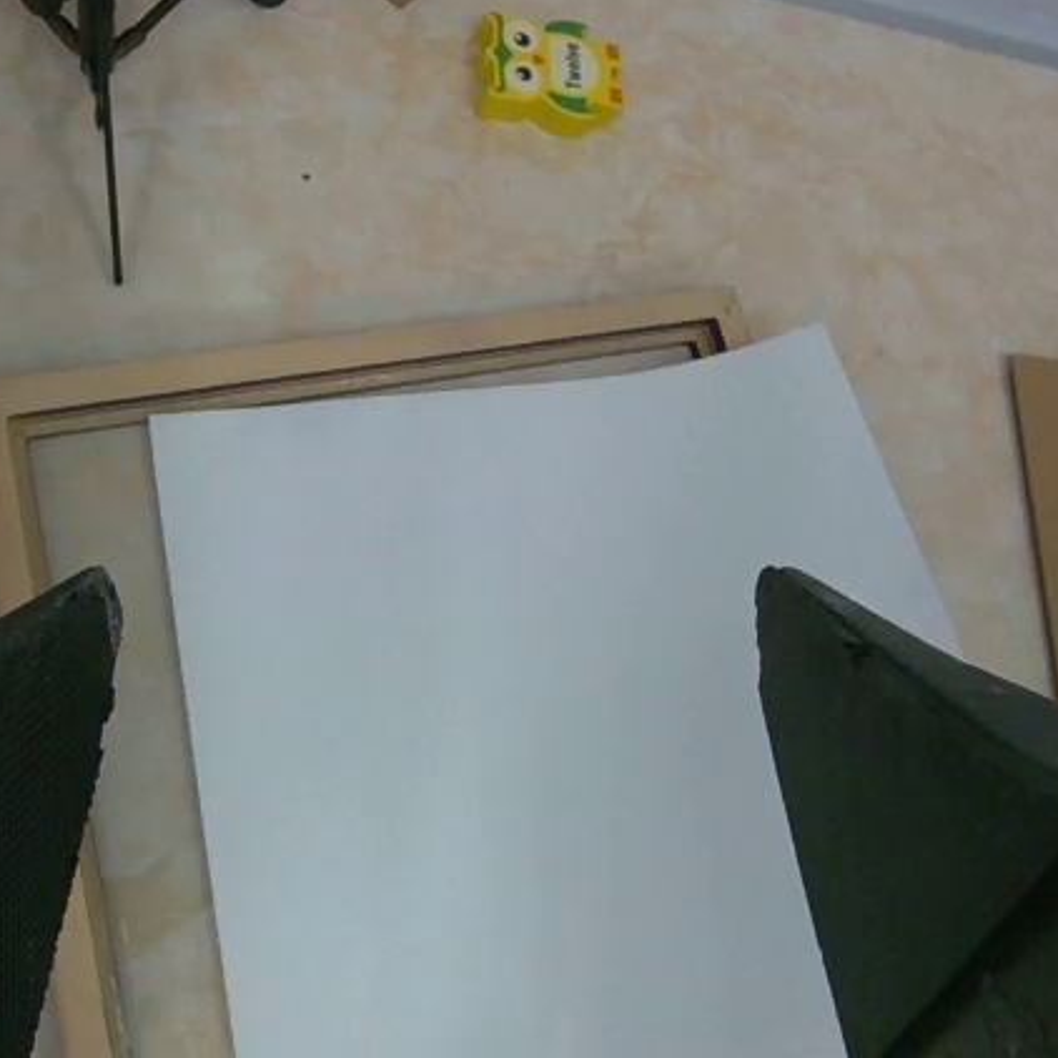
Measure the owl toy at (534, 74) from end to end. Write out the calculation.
Real size ≈ 7.0 cm
Edges: (478, 69), (620, 84)
Size in pixels = √((620 - 478)² + (84 - 69)²) = 143 px
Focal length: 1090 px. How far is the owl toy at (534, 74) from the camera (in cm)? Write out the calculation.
Distance from the camera = focal length × real size / size in pixels = 1090 × 7.0 / 143 = 53.4 cm
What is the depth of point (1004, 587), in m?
0.52
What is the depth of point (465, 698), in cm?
42.9
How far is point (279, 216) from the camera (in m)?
0.47
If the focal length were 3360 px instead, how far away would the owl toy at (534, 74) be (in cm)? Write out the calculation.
Distance from the camera = focal length × real size / size in pixels = 3360 × 7.0 / 143 = 164.5 cm
